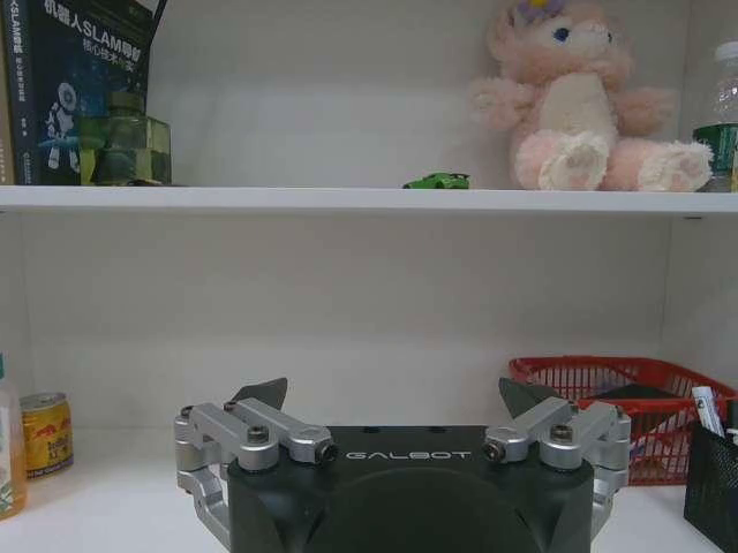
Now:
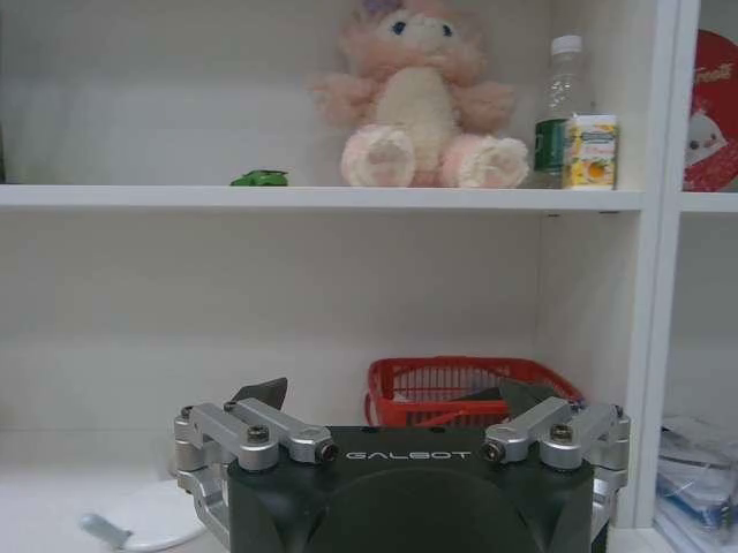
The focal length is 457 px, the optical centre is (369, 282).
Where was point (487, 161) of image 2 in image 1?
[675, 166]
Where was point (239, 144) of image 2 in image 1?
[379, 147]
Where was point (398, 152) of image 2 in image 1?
[595, 157]
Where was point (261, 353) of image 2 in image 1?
[393, 352]
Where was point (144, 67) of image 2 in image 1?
[288, 70]
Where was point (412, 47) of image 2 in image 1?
[577, 54]
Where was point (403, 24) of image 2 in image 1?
[566, 31]
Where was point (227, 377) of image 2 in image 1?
[359, 376]
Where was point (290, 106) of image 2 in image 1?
[430, 110]
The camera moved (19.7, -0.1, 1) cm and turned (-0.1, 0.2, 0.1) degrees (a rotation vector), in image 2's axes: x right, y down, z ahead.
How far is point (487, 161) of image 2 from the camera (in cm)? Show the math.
Match in image 1: (675, 166)
Lens distortion: small
Corrected for the turn = (675, 166) rotated by (0.1, -0.2, -0.1) degrees = (673, 165)
Parallax in x = 673 - 487 = 186 px
Pixels from centre = 673 - 369 = 304 px
Depth = (focal length * move right - pixels from centre * move ahead) / parallax = (457 * 19.7 - 304 * 1) / 186 = (9002.9 - 304) / 186 = 8698.9 / 186 = 46.8 cm
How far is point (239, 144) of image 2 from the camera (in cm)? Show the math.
Match in image 1: (379, 147)
Lens distortion: small
Corrected for the turn = (379, 147) rotated by (0.1, -0.2, -0.1) degrees = (377, 146)
Parallax in x = 377 - 239 = 138 px
Pixels from centre = 377 - 369 = 8 px
Depth = (focal length * move right - pixels from centre * move ahead) / parallax = (457 * 19.7 - 8 * 1) / 138 = (9002.9 - 8) / 138 = 8994.9 / 138 = 65.2 cm
